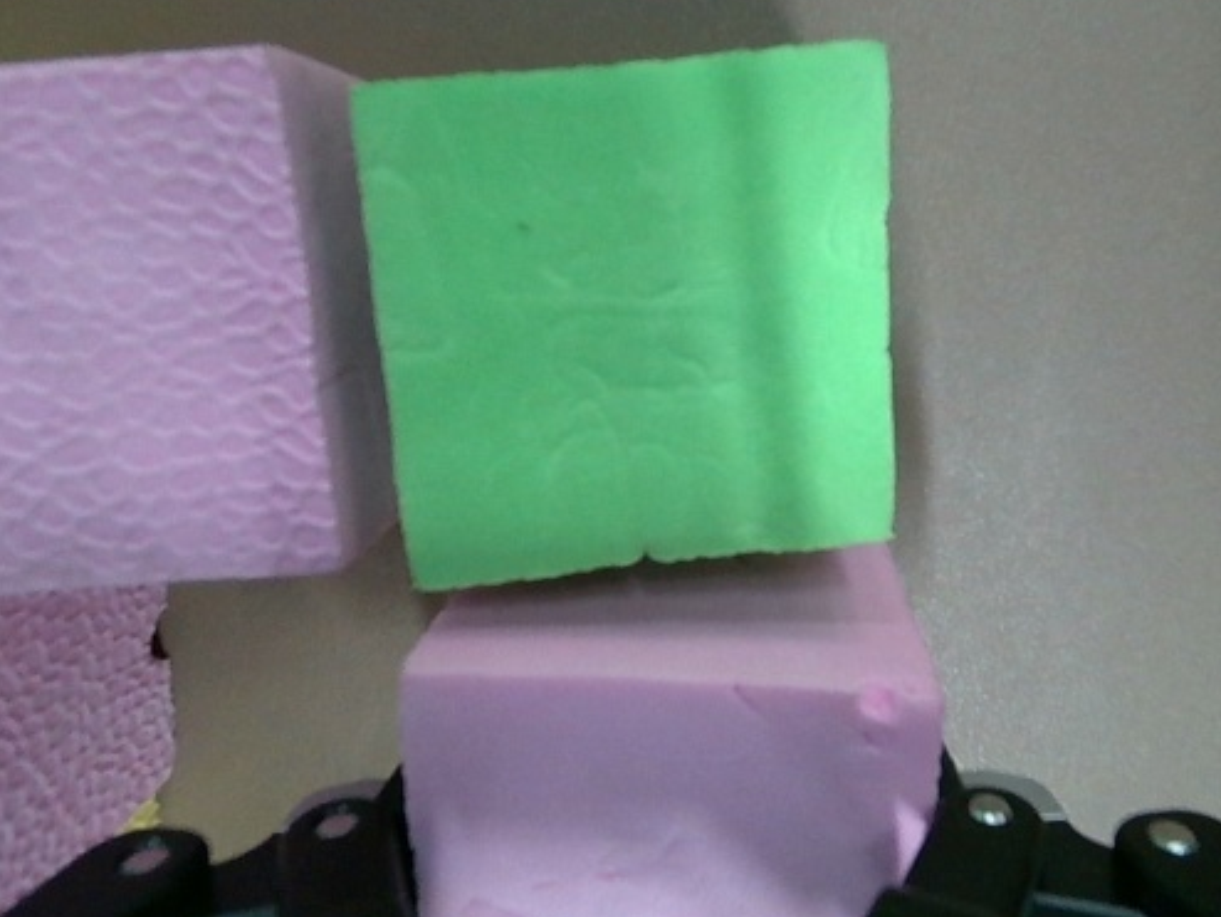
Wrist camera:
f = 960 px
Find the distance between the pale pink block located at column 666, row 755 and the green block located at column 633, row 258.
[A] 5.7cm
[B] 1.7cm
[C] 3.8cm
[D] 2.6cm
[A]
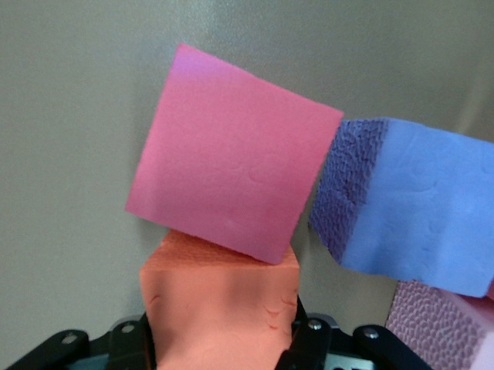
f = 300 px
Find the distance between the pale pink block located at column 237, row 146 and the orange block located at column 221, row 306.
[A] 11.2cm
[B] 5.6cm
[B]
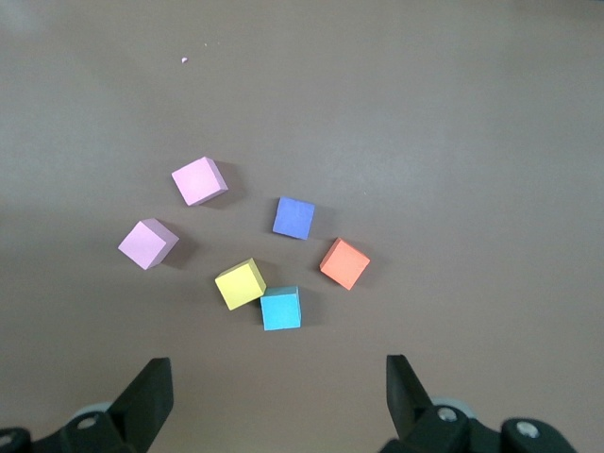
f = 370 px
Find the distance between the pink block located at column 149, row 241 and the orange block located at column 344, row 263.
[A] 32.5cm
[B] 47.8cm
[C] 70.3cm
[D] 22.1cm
[A]
